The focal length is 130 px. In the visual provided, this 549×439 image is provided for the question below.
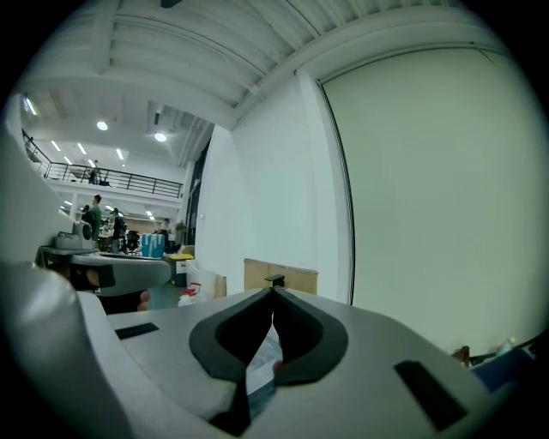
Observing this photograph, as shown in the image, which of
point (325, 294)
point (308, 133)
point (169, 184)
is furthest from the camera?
point (169, 184)

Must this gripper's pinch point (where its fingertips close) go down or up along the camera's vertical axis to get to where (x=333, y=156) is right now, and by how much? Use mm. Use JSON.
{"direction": "up", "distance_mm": 391}

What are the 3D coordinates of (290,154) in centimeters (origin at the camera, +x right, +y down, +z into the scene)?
(10.3, -43.4, 80.4)

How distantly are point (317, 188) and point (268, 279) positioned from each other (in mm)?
486

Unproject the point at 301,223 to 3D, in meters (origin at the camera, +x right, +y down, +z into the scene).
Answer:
(0.142, 0.019, 0.679)

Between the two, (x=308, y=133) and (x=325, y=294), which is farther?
(x=308, y=133)

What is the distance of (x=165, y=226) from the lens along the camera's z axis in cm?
423.1

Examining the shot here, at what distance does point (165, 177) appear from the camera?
4.84 meters

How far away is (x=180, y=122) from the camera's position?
11.527ft

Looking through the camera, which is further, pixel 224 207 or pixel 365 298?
pixel 224 207

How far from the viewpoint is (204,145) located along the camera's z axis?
14.635 ft

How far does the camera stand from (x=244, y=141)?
1.32 m

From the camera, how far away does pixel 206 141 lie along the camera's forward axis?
4.29 m

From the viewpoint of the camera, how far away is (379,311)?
0.47 metres

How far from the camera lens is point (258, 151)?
3.556 feet

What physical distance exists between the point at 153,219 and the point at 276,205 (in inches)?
241.47

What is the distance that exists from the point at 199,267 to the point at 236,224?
135.2 centimetres

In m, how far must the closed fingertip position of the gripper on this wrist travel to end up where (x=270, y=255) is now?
0.72

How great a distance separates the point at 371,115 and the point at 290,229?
0.97 meters

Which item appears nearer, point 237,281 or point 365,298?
point 365,298

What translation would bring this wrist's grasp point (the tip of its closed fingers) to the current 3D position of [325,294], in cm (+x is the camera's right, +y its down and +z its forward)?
(22.8, 27.4, 39.3)

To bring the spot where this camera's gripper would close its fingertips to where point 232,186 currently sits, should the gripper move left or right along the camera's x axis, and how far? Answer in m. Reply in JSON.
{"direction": "left", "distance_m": 0.446}

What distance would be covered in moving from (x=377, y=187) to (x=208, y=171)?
2623mm

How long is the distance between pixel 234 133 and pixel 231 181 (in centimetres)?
86.2

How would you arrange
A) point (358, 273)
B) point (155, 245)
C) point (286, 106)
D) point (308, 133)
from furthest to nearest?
point (155, 245), point (286, 106), point (308, 133), point (358, 273)

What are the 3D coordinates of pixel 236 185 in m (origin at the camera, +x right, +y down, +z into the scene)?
(-0.396, -0.353, 1.277)

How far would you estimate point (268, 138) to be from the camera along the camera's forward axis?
3.330 ft
